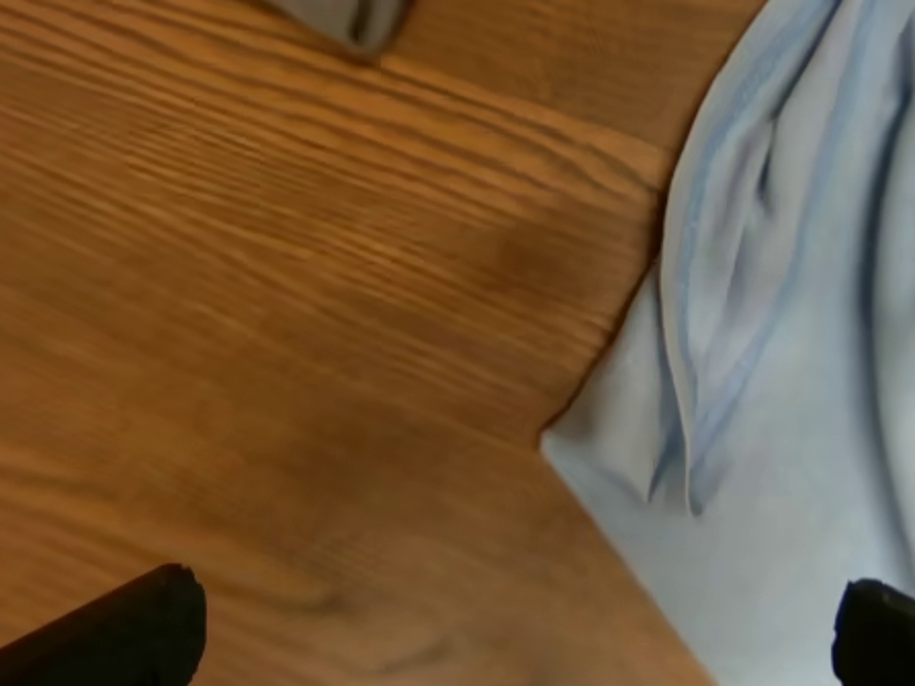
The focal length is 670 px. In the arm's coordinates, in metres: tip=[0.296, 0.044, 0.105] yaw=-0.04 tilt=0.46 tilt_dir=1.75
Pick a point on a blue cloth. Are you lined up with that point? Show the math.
Blue cloth: pixel (875, 406)
Where the gripper would land: (558, 480)
Error right in the image ≈ 0.090 m
Error up in the image ≈ 0.024 m
Image right, in the arm's axes = (cos(yaw), sin(yaw)) = (cos(-0.04), sin(-0.04)) = (0.999, -0.040)
Image up, in the arm's axes = (-sin(yaw), cos(yaw)) = (0.040, 0.999)
Move = error right × image right + error up × image up = 0.090 × (0.999, -0.040) + 0.024 × (0.040, 0.999) = (0.091, 0.020) m
New position = tip + move = (0.296, 0.044) + (0.091, 0.020) = (0.387, 0.064) m
Distance to move = √(0.091² + 0.020²) = 0.093 m
Lined up (within 0.02 m)? 0.093 ≥ 0.02, so no
